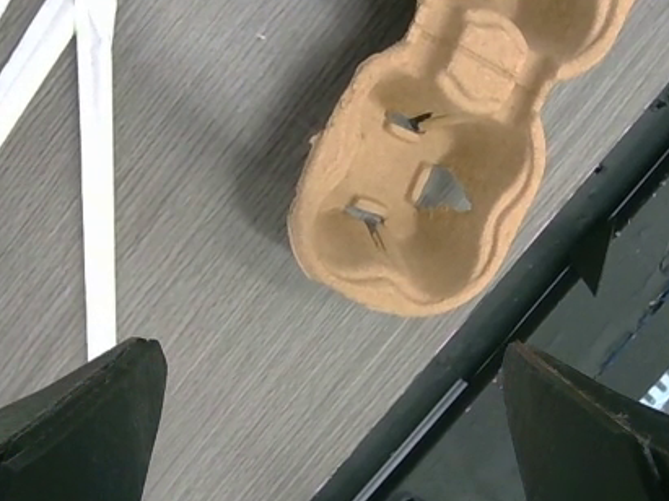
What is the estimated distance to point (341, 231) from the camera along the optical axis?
0.277 meters

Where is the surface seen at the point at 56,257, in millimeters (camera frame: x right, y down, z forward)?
(-115, 3, 266)

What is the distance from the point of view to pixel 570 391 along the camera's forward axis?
0.107 metres

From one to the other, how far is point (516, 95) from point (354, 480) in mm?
233

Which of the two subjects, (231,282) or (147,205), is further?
(231,282)

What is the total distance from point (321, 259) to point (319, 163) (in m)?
0.038

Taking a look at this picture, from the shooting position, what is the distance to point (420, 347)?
337mm

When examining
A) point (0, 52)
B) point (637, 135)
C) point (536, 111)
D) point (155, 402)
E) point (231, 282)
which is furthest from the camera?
point (637, 135)

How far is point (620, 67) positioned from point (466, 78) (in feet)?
0.402

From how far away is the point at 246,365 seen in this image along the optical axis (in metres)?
0.309

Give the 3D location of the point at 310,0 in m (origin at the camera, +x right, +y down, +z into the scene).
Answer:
(-0.010, -0.102, 0.265)

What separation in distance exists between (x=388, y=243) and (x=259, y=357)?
84 millimetres

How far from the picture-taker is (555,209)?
0.335 m

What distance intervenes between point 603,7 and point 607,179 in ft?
0.428

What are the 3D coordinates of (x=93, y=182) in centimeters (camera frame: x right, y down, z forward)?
(-9.6, -2.7, 25.8)

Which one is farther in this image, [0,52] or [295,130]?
[295,130]

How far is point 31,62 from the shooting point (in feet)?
0.784

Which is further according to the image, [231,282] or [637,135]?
[637,135]

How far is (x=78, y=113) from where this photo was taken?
0.825ft

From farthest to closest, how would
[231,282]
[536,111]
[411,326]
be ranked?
[411,326] > [231,282] > [536,111]

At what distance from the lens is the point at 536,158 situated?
27.1cm

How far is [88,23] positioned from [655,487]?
9.39 inches

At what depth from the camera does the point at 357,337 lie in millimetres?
323
